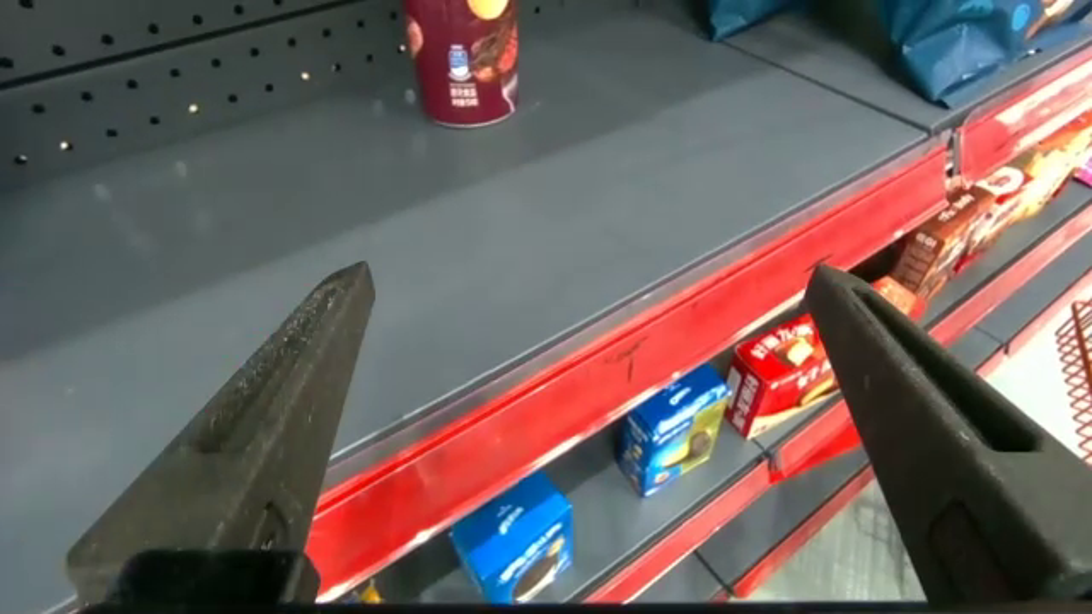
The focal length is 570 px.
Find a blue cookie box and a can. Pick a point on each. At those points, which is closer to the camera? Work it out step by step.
Blue cookie box: at (505, 536), depth ≈ 43.8 cm
Can: at (461, 31), depth ≈ 30.3 cm
Comparison: 30.3 < 43.8
Closer to the camera: can
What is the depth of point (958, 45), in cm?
34.8
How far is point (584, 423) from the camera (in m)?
0.24
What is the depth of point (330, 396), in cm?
10.3
